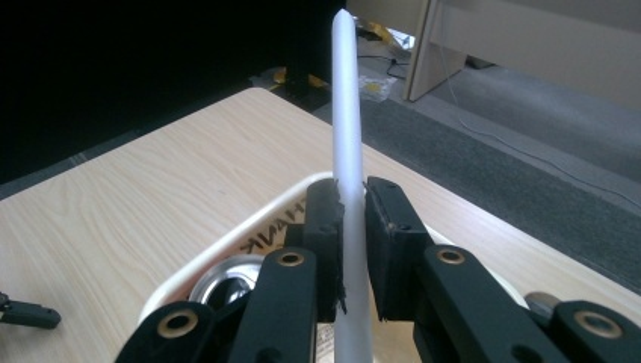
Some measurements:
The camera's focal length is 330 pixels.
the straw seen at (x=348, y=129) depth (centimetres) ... 11.3
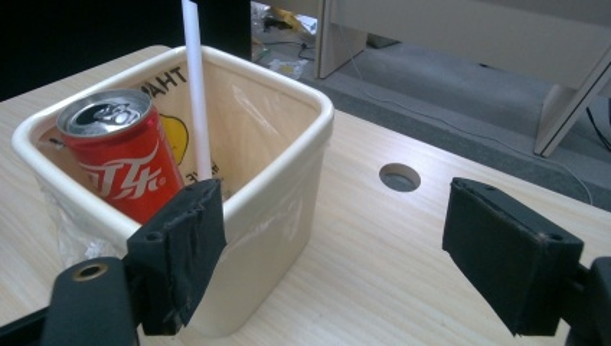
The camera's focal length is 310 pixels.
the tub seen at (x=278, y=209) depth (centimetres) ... 19.6
